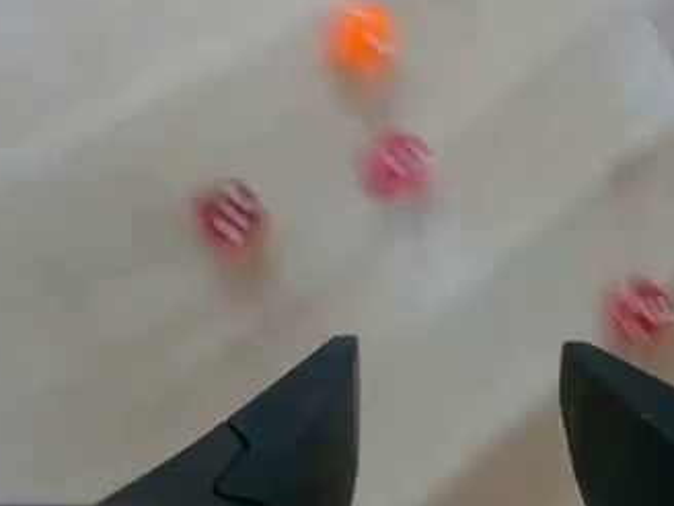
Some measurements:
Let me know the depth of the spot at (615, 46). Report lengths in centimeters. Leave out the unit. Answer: 21.8
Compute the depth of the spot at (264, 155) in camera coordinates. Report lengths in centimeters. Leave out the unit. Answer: 18.6
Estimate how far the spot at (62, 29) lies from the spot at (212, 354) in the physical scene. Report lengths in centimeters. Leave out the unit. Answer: 9.1
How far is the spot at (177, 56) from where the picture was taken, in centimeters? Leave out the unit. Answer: 18.1
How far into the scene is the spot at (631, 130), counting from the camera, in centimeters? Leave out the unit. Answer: 21.8
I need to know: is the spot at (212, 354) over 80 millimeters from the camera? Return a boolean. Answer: true
